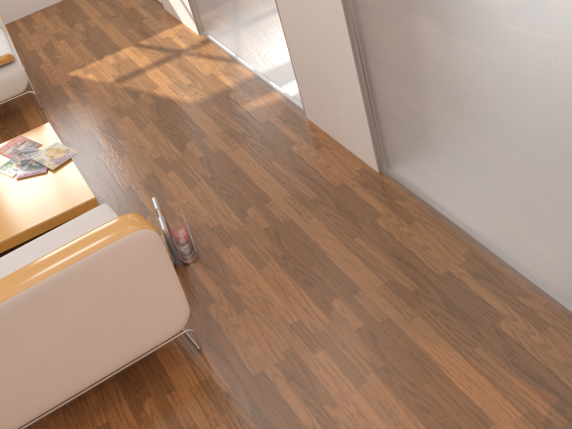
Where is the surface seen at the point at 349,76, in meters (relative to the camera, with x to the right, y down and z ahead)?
(0.27, -0.59, 3.76)

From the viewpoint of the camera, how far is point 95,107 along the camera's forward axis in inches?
206

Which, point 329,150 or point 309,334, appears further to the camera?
point 329,150

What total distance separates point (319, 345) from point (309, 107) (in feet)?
5.18

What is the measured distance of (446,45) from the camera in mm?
2939

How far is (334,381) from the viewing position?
3027 millimetres

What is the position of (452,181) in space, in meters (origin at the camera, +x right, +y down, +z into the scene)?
(0.64, -0.13, 3.37)

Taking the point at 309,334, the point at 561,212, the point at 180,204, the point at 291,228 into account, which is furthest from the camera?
the point at 180,204

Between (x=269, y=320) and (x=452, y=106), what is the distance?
1.05 meters

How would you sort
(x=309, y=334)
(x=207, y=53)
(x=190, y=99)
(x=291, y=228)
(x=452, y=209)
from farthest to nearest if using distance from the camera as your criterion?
(x=207, y=53) → (x=190, y=99) → (x=291, y=228) → (x=452, y=209) → (x=309, y=334)

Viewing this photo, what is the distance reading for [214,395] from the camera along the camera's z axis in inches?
122

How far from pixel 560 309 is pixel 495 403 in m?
0.46

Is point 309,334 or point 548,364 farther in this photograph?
point 309,334

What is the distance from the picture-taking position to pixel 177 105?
196 inches

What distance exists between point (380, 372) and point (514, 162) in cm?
84

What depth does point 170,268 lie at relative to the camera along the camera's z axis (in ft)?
9.89

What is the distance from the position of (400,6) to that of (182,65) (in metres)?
2.55

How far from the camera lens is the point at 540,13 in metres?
2.41

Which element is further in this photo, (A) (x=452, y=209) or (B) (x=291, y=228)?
(B) (x=291, y=228)

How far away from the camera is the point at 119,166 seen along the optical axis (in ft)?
15.0

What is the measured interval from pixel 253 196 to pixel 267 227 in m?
0.28

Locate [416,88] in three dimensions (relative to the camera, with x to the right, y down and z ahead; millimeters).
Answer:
(488, -472, 3280)

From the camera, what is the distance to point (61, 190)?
4219 mm
